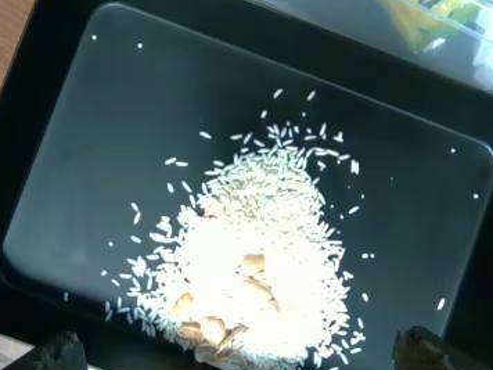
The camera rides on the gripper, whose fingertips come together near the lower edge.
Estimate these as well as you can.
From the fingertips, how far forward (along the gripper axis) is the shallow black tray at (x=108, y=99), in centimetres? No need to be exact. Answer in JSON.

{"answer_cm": 17}

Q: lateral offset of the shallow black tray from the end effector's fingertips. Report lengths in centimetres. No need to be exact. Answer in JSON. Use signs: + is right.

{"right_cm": -7}

